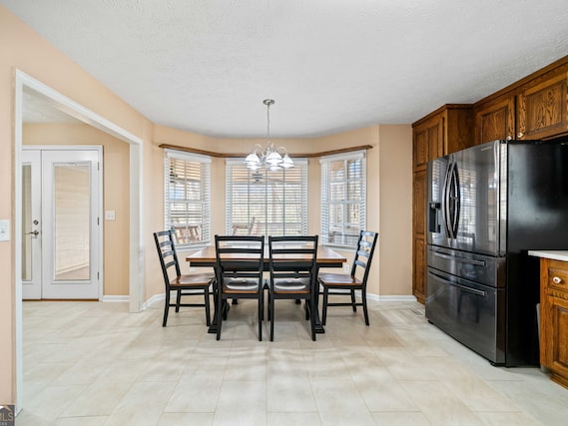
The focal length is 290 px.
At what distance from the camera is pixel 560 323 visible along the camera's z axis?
6.95ft

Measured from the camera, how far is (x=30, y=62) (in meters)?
1.81

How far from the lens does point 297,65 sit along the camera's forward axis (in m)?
2.39

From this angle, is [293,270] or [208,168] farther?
[208,168]

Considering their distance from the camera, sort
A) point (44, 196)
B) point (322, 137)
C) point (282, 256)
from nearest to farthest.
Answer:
point (282, 256), point (44, 196), point (322, 137)

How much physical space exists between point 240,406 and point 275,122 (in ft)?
10.7

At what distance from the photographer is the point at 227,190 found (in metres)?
4.74

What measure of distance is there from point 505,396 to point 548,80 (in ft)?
8.27

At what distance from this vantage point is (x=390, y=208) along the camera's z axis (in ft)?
13.5

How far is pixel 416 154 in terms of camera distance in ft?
13.2

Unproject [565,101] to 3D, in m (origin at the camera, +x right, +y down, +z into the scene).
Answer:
(2.23, -0.89, 2.39)

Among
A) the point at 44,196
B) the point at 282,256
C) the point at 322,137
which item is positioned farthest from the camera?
the point at 322,137

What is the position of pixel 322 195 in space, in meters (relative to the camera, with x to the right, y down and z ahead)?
(0.63, -0.30, 4.74)

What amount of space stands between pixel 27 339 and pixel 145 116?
2.74 m

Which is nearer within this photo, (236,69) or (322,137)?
(236,69)

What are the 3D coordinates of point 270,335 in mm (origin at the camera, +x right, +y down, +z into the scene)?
(-144, 1211, 2827)

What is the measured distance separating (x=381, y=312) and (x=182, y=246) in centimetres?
290

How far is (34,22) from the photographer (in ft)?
5.77

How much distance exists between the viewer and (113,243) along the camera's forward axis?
3.73 metres

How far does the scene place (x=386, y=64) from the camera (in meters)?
2.42

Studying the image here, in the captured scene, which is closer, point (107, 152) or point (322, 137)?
point (107, 152)

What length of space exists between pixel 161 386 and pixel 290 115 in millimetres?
3142

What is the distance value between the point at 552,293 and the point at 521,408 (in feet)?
2.74
